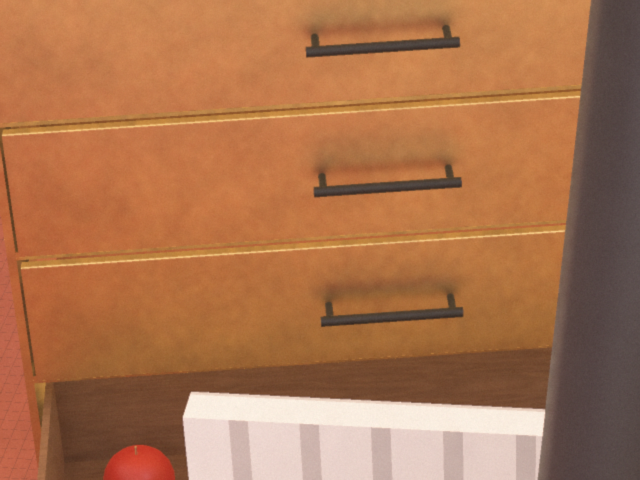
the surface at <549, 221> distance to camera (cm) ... 227
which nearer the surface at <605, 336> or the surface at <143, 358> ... surface at <605, 336>
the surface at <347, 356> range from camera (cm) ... 233
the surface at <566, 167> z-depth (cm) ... 222
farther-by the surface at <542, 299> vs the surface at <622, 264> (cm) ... 166
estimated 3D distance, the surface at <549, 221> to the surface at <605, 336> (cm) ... 162
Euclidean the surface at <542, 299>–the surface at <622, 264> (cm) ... 167
